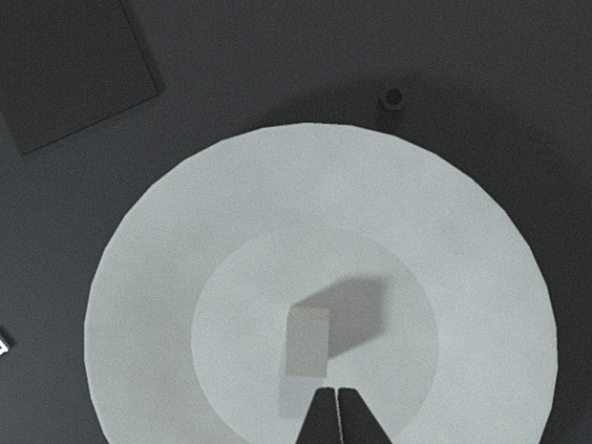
The z-distance from the camera to the tile seen at <64, 65> is 229 mm.
A straight line from the block seen at <306, 342> to the plate seen at <340, 246> would be 54 mm long.
The distance between the lens and the block seen at <306, 342> is 215 mm.
The distance from the camera to the plate seen at <340, 246> is 228 mm.
Pixel <204, 377> appears at a camera distance of 243 mm.
Pixel <114, 309> sits 226 mm from the camera.
